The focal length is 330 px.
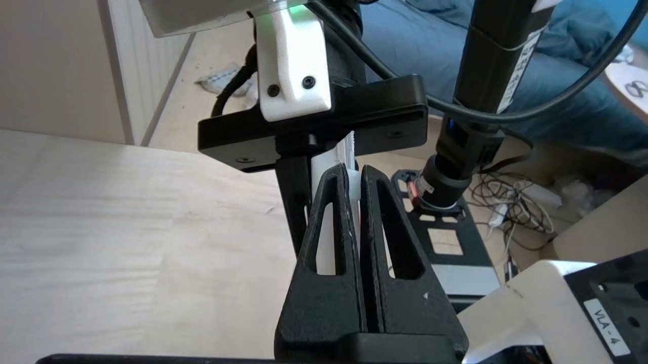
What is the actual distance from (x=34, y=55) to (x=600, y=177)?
2.411m

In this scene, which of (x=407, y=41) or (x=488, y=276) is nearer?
(x=488, y=276)

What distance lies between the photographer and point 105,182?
0.303 metres

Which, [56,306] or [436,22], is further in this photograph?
[436,22]

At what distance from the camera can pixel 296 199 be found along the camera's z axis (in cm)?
16.0

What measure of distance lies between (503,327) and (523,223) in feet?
4.999

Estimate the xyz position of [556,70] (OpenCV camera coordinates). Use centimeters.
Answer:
(106.2, -54.5, 149.4)

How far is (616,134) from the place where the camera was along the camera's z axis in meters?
1.538

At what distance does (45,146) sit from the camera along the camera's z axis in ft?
1.020

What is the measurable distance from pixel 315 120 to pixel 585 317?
0.273 m

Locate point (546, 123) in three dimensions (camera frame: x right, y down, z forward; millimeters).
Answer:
(1004, -293, 1478)

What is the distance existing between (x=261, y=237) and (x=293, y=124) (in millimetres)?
184

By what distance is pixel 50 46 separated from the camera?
0.835ft

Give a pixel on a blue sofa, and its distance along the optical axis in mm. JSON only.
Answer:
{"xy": [547, 76], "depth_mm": 1436}

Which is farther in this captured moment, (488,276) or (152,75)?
(152,75)

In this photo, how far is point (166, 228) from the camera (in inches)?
11.39

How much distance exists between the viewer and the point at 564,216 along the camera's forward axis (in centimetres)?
176.1

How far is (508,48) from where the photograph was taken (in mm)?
309
